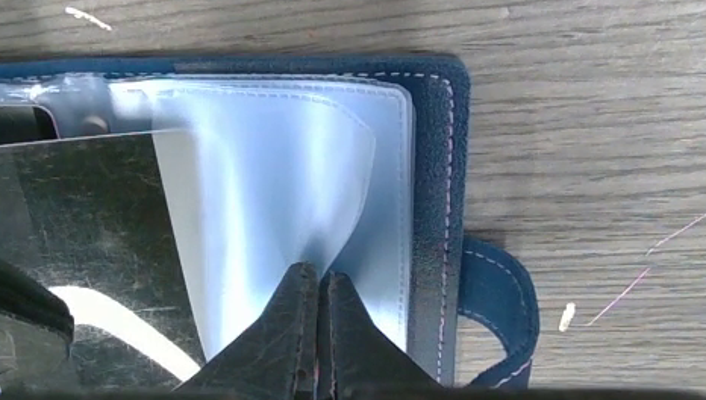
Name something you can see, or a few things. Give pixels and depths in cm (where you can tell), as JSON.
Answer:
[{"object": "shiny dark credit card", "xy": [49, 220], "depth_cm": 14.1}, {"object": "clear plastic sleeve", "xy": [278, 171]}]

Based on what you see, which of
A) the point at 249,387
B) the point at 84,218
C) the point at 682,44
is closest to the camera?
the point at 249,387

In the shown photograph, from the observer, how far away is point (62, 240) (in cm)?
14.4

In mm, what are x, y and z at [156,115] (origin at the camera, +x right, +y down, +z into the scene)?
(-41, -17, 135)

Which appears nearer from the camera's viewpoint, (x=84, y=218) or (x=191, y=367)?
(x=84, y=218)

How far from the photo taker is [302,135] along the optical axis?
133 mm

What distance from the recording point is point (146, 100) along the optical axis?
0.13 metres

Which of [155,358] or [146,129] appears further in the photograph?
[155,358]

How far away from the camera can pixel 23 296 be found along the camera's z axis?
0.473ft

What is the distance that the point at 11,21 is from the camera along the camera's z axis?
0.439 ft

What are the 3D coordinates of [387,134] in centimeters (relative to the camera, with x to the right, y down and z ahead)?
(0.7, -1.3, 13.1)

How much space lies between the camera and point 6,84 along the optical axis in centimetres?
13.7

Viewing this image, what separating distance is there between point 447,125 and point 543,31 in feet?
0.08

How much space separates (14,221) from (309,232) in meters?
0.06

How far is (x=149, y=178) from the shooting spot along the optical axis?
0.454 ft

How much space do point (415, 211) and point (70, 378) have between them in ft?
0.33

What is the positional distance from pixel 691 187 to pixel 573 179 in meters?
0.02

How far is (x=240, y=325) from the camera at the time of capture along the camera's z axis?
157 millimetres
